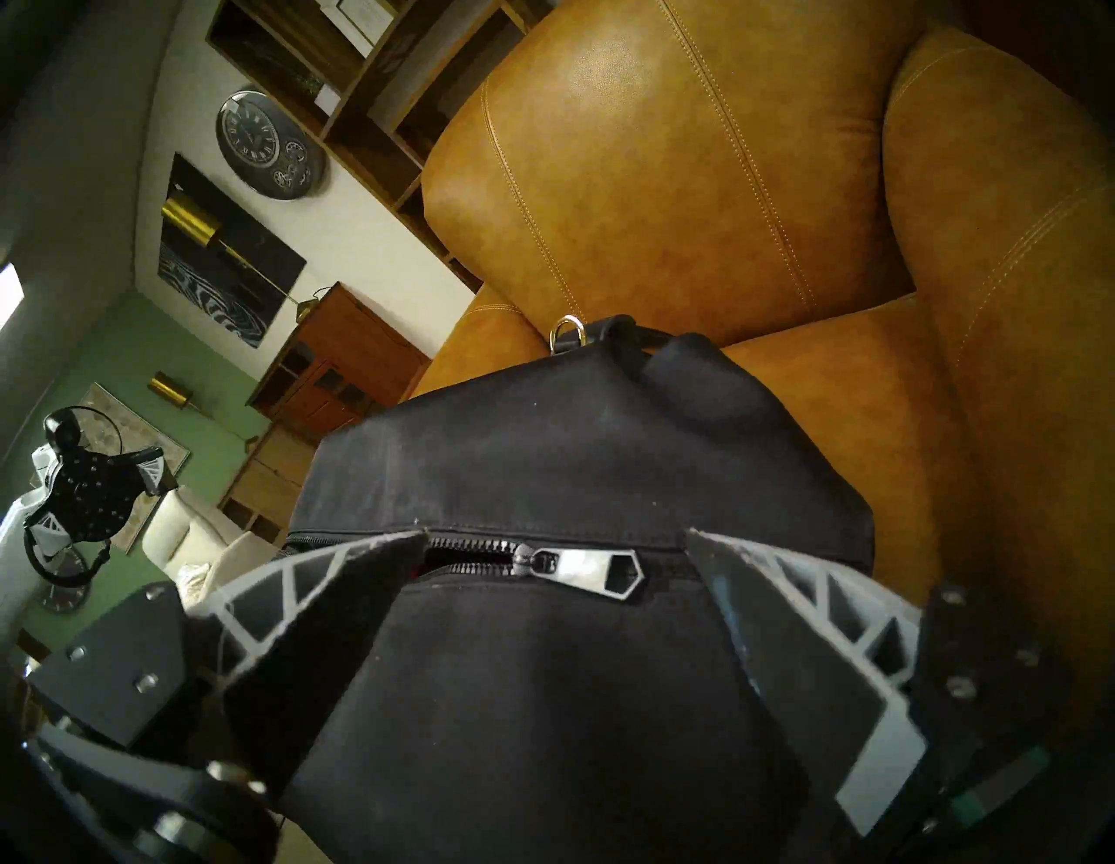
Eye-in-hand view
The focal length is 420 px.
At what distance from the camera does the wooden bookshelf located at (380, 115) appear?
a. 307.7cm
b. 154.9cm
b. 154.9cm
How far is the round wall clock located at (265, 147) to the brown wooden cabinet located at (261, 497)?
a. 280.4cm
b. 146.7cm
a. 280.4cm
